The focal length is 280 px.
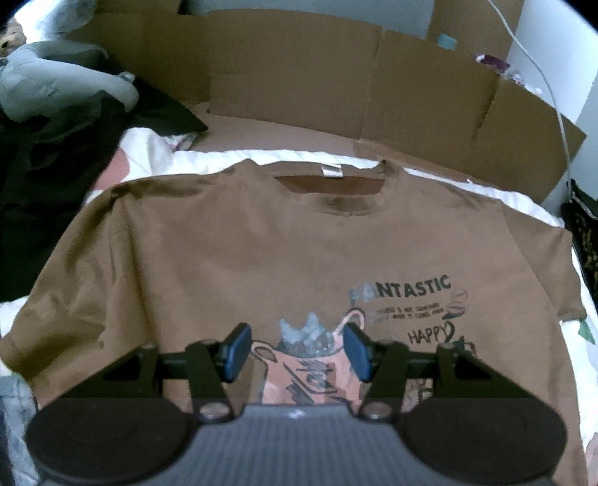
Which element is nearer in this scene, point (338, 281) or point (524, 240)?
point (338, 281)

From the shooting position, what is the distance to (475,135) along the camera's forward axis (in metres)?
0.372

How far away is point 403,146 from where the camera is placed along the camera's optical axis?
17.18 inches

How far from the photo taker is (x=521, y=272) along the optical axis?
293 millimetres

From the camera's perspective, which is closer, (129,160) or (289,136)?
(129,160)

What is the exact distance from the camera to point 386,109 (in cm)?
39.6

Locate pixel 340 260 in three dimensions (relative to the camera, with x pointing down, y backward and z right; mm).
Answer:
(-4, -268, 43)

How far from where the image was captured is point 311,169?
0.327 meters

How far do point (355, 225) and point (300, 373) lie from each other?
16.6 cm

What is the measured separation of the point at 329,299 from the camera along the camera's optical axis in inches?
9.44

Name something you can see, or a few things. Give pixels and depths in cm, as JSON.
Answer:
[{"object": "white sheet", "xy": [209, 159], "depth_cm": 32.2}]

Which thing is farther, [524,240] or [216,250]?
[524,240]

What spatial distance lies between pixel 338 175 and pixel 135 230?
23.8cm

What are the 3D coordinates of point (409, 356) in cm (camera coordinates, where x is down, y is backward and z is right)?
(3.3, -8.9, 4.0)

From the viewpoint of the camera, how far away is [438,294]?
249mm

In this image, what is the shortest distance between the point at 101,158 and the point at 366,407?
1.060 ft

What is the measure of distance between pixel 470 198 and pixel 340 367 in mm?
338

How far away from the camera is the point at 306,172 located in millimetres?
325
